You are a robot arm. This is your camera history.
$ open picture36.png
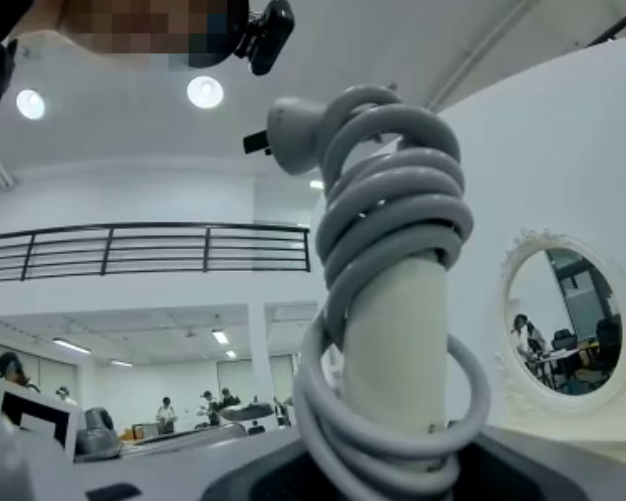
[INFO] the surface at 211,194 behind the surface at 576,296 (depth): 3973 mm
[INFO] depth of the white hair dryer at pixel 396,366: 71 mm
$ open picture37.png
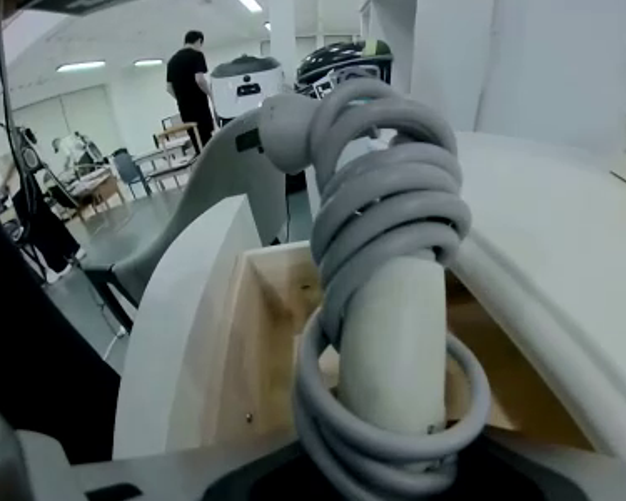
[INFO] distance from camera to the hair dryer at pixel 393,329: 69 mm
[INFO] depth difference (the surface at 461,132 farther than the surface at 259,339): 102 mm
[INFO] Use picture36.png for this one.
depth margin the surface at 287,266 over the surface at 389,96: 3999 mm
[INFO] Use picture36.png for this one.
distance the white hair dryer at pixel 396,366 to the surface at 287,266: 4062 mm
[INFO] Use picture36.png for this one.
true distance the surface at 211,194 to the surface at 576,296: 4891 mm
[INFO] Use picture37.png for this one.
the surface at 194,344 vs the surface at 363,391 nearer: The surface at 363,391
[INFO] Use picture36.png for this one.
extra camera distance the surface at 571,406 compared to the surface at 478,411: 373 mm
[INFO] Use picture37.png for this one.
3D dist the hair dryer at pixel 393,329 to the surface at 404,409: 25 mm
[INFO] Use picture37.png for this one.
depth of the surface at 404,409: 60 mm
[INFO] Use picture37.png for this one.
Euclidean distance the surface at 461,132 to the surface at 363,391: 378 mm
